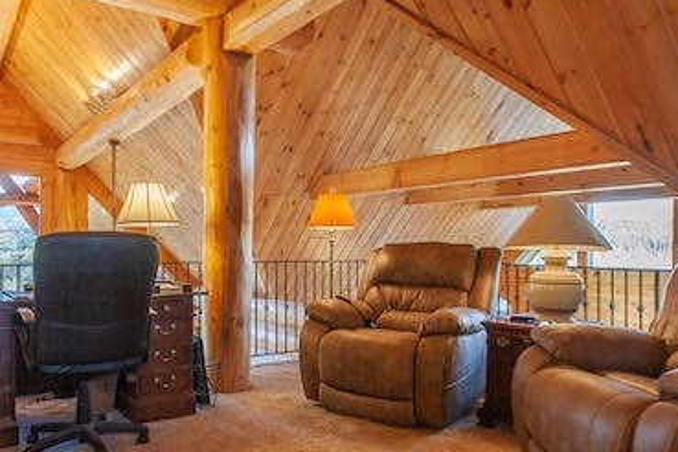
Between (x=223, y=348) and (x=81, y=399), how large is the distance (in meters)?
1.17

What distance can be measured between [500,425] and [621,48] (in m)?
1.92

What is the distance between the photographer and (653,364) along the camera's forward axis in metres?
2.46

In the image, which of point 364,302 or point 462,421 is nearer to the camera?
point 462,421

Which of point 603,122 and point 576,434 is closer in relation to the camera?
point 576,434

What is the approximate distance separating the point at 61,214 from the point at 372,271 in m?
6.18

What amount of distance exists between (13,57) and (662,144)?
738 cm

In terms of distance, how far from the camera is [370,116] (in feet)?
18.9

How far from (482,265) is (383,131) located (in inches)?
111

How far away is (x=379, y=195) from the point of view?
693 centimetres

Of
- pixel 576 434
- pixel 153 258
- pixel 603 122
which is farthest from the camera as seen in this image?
pixel 603 122

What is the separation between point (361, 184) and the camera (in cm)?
594

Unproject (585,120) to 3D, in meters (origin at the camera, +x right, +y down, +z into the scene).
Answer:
(1.26, -0.54, 3.07)

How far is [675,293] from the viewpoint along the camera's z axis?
267 centimetres

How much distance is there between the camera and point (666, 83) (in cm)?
267

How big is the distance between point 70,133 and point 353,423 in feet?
21.6

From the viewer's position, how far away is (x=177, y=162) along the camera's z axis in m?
6.52

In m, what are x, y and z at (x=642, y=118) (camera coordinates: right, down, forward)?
(1.45, -0.51, 2.88)

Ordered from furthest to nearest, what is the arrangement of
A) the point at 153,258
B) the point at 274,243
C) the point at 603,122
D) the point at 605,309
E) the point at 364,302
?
1. the point at 605,309
2. the point at 274,243
3. the point at 364,302
4. the point at 603,122
5. the point at 153,258

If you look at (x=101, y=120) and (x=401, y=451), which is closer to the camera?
(x=401, y=451)

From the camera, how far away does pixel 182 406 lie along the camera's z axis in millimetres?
3115

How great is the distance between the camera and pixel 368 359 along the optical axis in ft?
9.96

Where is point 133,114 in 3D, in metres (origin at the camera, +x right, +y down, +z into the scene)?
(-1.99, -1.06, 5.36)
